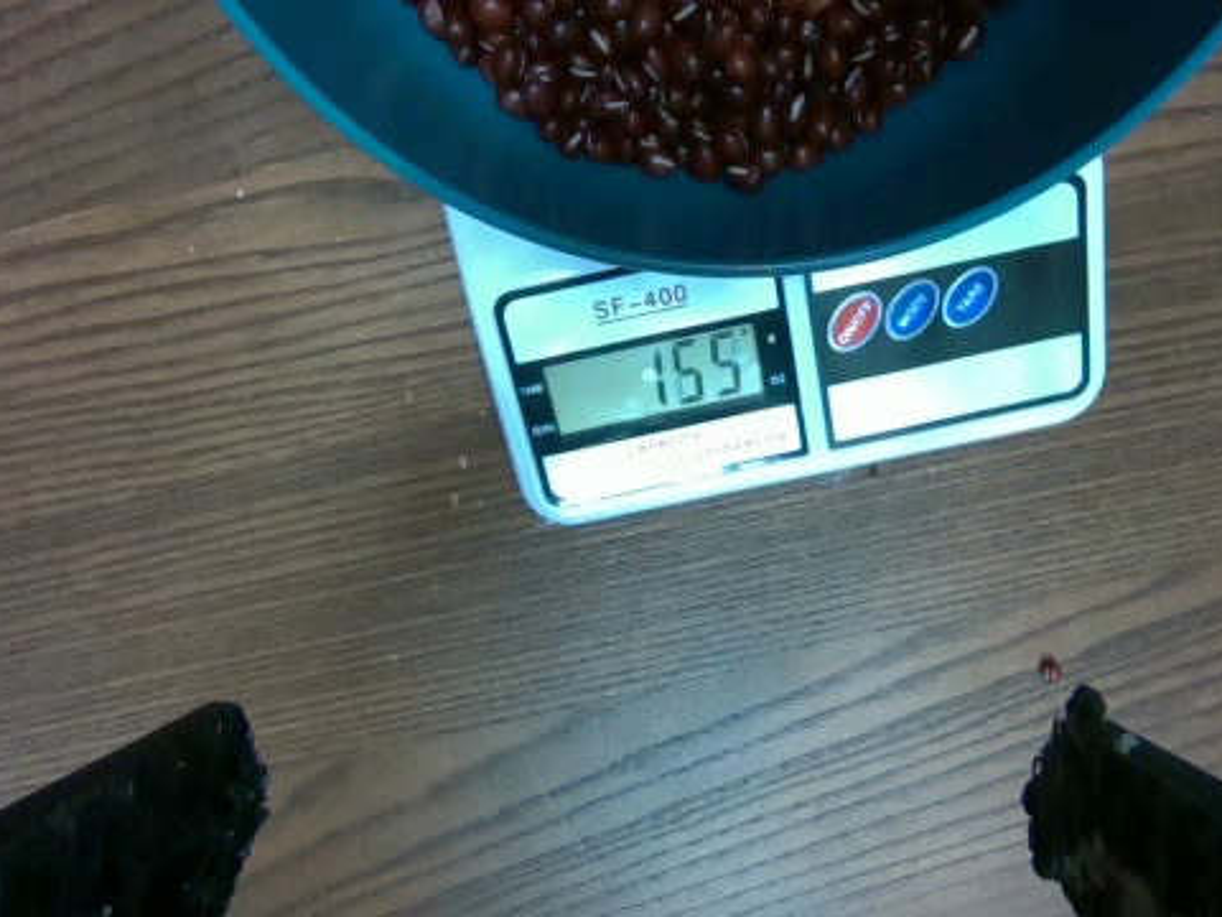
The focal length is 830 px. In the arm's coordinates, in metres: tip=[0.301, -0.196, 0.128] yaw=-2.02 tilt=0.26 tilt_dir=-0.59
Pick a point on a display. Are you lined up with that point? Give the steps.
Display: at (693, 370)
Going straight down, the gripper lands at: (644, 497)
Offset right in the picture ≈ 0.012 m
Offset up in the picture ≈ 0.033 m
Picture right, in the arm's axes = (cos(yaw), sin(yaw)) = (cos(-2.02), sin(-2.02)) = (-0.434, -0.901)
Picture up, in the arm's axes = (-sin(yaw), cos(yaw)) = (0.901, -0.434)
Move = offset right * picture right + offset up * picture up = 0.012 * (-0.434, -0.901) + 0.033 * (0.901, -0.434) = (0.025, -0.025) m
New position = tip + move = (0.301, -0.196) + (0.025, -0.025) = (0.326, -0.221) m
Length of the move = sqrt(0.025^2 + (-0.025)^2) = 0.035 m
Lined up (within 0.02 m)? 0.035 >= 0.02, so no
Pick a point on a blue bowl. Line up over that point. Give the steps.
Blue bowl: at (1083, 62)
Going straight down, the gripper lands at: (644, 497)
Offset right in the picture ≈ 0.070 m
Offset up in the picture ≈ 0.090 m
Picture right, in the arm's axes = (cos(yaw), sin(yaw)) = (cos(-2.02), sin(-2.02)) = (-0.434, -0.901)
Picture up, in the arm's axes = (-sin(yaw), cos(yaw)) = (0.901, -0.434)
Move = offset right * picture right + offset up * picture up = 0.070 * (-0.434, -0.901) + 0.090 * (0.901, -0.434) = (0.051, -0.102) m
New position = tip + move = (0.301, -0.196) + (0.051, -0.102) = (0.352, -0.298) m
Length of the move = sqrt(0.051^2 + (-0.102)^2) = 0.114 m
Lined up to begin with (within 0.02 m)? 0.114 >= 0.02, so no
